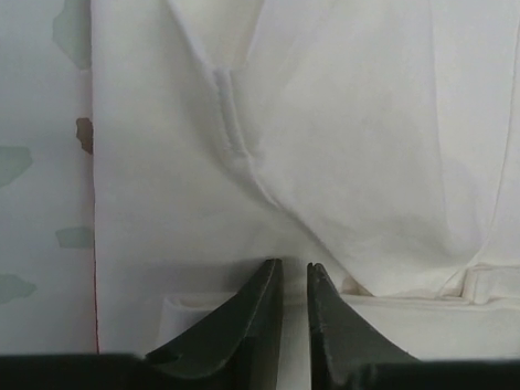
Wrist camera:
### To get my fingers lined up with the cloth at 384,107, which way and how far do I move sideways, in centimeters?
right 3.2 cm

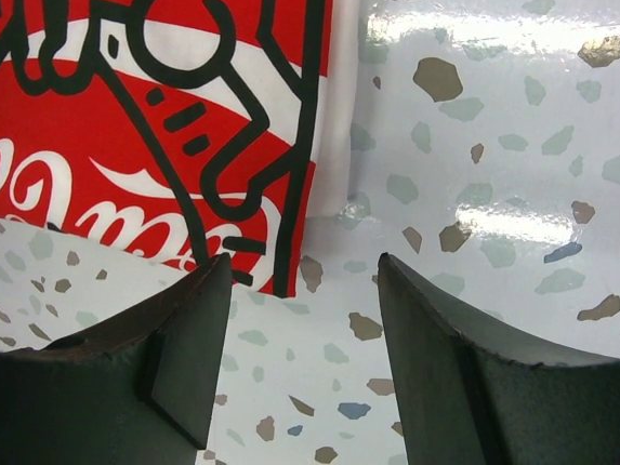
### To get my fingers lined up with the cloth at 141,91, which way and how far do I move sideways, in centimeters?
left 6.8 cm

